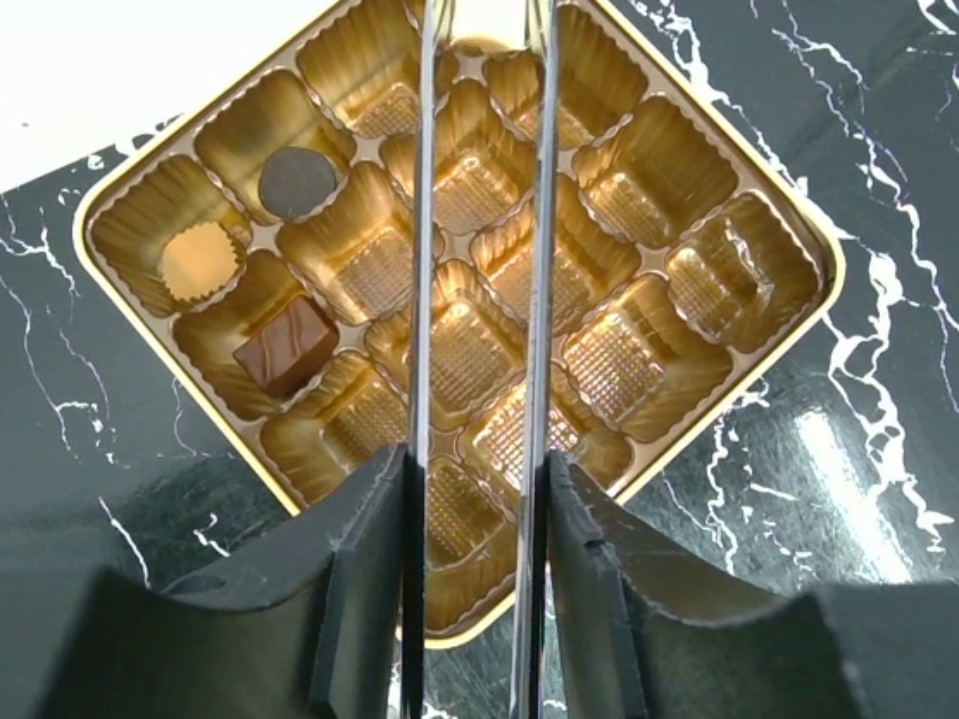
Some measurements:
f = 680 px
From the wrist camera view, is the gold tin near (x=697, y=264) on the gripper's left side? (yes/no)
No
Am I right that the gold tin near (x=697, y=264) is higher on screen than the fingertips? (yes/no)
Yes
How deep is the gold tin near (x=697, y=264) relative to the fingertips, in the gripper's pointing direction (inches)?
4.8
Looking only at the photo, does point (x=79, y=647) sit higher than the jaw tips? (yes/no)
No
